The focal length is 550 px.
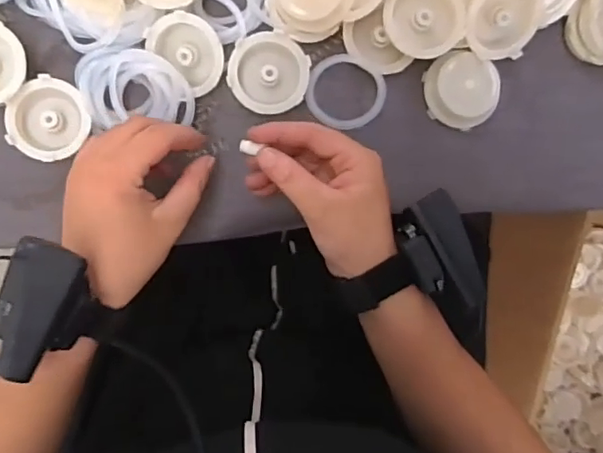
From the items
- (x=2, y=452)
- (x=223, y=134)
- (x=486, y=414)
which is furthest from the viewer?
(x=223, y=134)

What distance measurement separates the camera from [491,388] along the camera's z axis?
36.2cm

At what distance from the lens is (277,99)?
0.379 meters

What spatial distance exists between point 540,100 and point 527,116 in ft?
0.048

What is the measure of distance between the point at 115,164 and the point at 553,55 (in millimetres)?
318

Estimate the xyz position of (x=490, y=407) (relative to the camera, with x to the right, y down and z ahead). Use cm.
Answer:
(12.1, 11.6, 35.1)

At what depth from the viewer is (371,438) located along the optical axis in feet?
1.168

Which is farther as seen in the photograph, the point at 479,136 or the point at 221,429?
the point at 479,136

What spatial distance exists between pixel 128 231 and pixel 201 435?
130 mm

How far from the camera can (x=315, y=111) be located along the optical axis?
386 mm

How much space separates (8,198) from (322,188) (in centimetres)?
22.5

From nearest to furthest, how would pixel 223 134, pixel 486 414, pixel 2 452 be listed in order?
pixel 2 452 < pixel 486 414 < pixel 223 134

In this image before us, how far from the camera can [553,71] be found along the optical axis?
0.404 metres

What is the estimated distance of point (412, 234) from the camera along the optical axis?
329 mm

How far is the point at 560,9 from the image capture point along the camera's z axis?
38.3 centimetres

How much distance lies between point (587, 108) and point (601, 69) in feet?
0.097

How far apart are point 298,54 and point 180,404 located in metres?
0.245

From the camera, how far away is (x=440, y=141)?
1.329ft

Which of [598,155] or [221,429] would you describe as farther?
[598,155]

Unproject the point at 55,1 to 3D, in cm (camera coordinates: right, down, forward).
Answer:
(-16.2, -14.8, 36.0)

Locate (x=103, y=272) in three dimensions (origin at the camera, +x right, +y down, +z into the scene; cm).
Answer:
(-11.2, 2.6, 31.1)

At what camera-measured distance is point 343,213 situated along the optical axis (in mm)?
318
